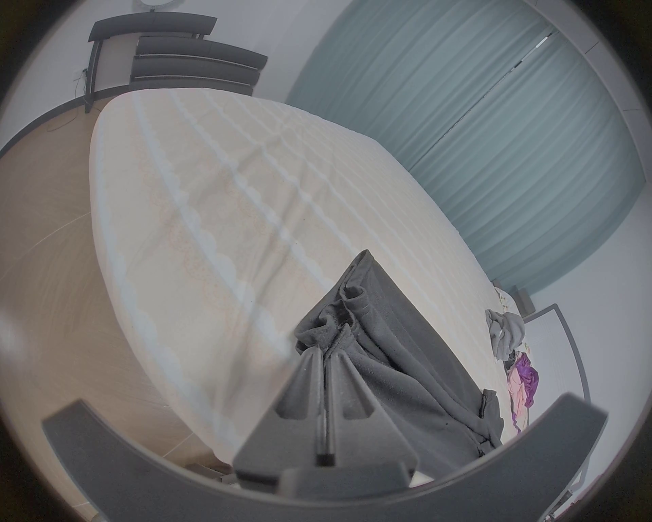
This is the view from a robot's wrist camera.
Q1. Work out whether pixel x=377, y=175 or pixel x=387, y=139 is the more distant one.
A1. pixel x=387, y=139

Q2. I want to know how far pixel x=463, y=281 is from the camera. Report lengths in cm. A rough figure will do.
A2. 50 cm

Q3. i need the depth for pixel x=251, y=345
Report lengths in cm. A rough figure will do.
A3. 12 cm

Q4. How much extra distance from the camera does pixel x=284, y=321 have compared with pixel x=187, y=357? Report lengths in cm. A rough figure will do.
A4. 5 cm

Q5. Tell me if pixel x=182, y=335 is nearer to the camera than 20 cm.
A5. yes

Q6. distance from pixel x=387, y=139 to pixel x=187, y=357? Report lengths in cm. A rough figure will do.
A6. 180 cm

